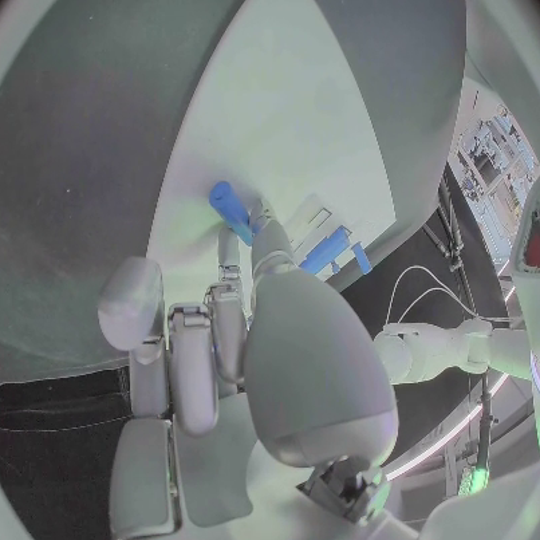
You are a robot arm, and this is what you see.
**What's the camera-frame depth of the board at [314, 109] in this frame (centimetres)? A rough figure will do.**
Looks like 9 cm.

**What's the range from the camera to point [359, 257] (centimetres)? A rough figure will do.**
Estimated at 27 cm.

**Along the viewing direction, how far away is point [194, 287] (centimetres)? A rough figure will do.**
Depth: 18 cm.

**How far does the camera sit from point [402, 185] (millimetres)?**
I'd estimate 210 mm.

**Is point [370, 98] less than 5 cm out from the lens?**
no

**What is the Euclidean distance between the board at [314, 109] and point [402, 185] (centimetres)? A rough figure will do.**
Looks like 21 cm.

